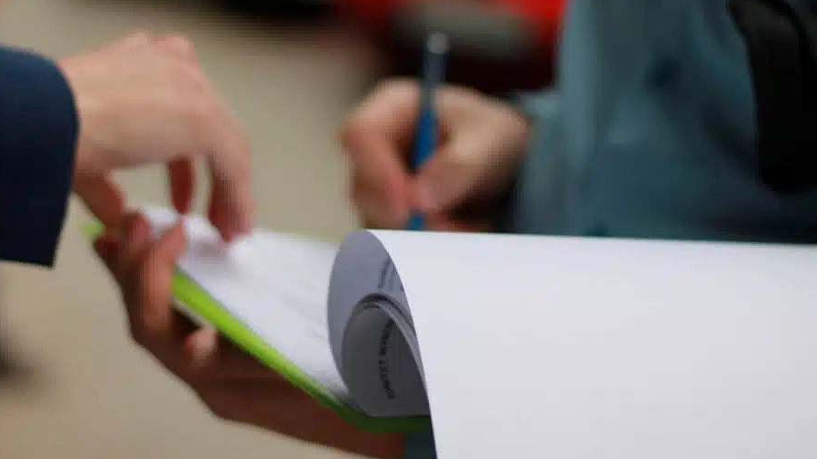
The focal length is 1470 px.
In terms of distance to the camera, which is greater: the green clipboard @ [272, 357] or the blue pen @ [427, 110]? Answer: the blue pen
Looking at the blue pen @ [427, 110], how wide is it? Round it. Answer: 1 cm
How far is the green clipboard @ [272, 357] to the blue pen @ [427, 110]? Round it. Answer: 32 cm
